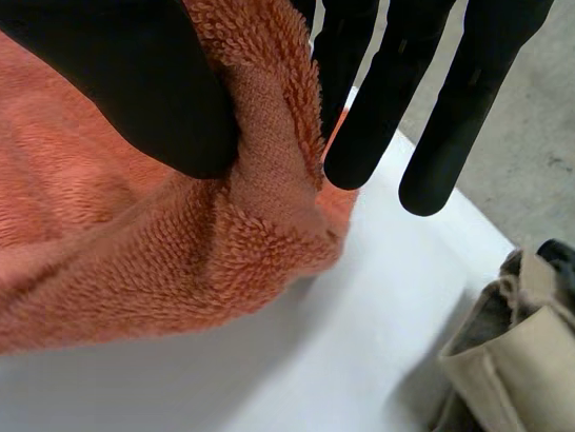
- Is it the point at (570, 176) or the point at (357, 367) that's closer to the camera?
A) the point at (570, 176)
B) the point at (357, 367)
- B
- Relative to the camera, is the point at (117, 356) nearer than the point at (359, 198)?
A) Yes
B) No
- A
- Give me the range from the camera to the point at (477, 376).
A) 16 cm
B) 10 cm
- A
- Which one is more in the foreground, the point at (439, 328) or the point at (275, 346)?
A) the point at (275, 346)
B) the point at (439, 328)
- A
